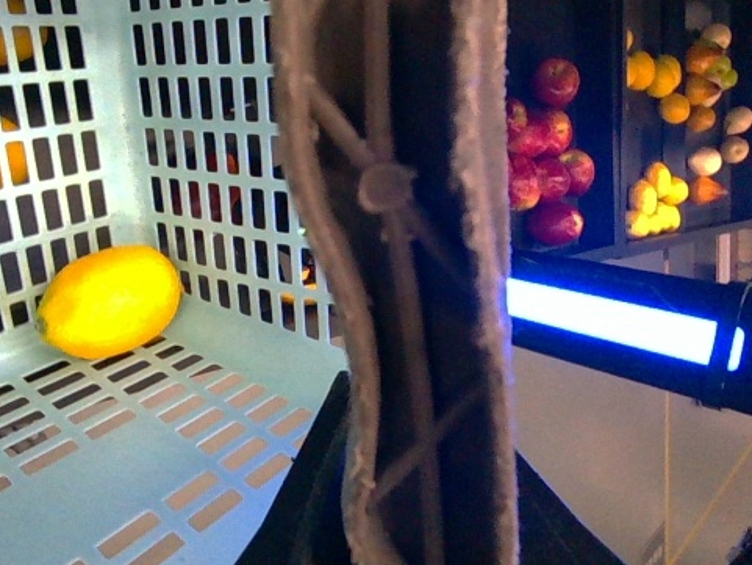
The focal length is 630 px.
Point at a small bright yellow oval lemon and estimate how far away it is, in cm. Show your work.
Position in the image: (111, 301)
Endpoints: (37, 327), (178, 280)
Size in pixels = sqrt((178 - 37)^2 + (327 - 280)^2) = 149 px
True size: about 7.6 cm
Depth = focal length * true size / size in pixels = 630 * 7.6 / 149 = 32.1 cm
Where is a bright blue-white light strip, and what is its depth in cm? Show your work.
Position in the image: (615, 324)
Endpoints: (605, 340), (614, 299)
Size in pixels = sqrt((614 - 605)^2 + (340 - 299)^2) = 42 px
True size: about 2.0 cm
Depth = focal length * true size / size in pixels = 630 * 2.0 / 42 = 30.0 cm
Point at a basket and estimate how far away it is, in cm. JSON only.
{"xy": [69, 496], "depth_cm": 24.8}
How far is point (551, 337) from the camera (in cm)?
31.3
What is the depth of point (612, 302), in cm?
29.0
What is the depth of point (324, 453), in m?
0.080
